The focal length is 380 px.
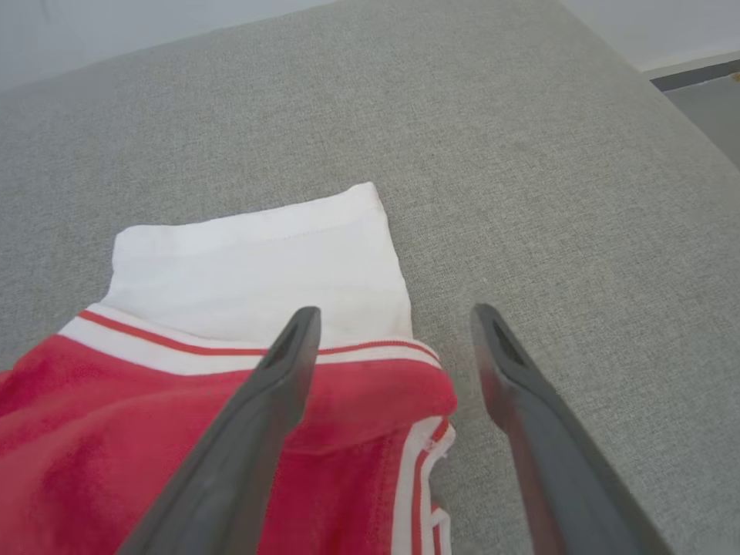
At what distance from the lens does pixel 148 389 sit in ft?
0.515

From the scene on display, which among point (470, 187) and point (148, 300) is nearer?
point (148, 300)

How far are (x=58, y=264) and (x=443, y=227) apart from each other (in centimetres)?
20.0

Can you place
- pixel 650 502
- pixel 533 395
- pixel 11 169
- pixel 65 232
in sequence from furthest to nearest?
1. pixel 11 169
2. pixel 65 232
3. pixel 650 502
4. pixel 533 395

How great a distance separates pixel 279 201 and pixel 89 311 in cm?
10.2

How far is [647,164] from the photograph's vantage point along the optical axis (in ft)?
0.684

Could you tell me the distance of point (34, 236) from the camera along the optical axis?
0.716 ft

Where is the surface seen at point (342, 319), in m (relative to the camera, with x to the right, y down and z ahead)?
(-0.012, 0.020, 0.176)

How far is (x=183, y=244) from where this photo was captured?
201mm

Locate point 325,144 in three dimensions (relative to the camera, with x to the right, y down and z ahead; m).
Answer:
(-0.025, -0.078, 0.232)

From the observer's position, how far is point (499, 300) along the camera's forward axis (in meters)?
0.172

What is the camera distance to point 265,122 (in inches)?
9.76

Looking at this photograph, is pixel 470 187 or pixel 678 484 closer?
pixel 678 484

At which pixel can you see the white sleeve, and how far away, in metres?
(253, 269), 0.189 metres

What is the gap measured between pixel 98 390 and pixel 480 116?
0.246 meters

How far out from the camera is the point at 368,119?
0.241m

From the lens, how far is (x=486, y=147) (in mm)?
222

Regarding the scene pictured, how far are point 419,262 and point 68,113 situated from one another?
10.78 inches
